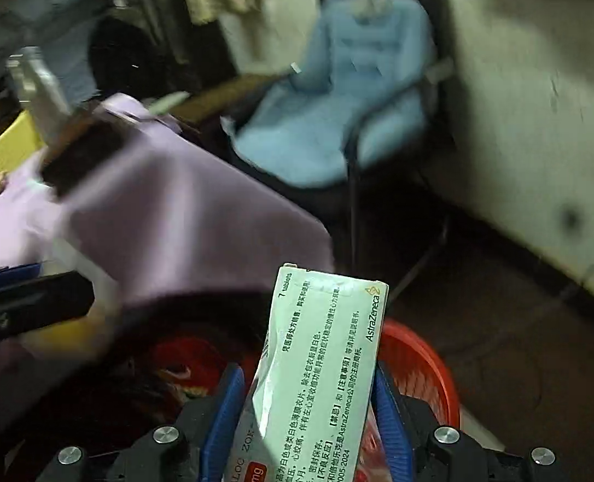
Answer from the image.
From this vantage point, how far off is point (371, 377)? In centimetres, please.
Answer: about 11.1 centimetres
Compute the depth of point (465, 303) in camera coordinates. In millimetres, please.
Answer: about 915 millimetres
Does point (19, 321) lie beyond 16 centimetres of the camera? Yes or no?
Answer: no
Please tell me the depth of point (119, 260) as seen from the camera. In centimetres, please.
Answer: about 23.2 centimetres
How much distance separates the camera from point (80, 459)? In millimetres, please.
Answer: about 56 millimetres
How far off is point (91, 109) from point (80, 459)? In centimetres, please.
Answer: about 28.0 centimetres
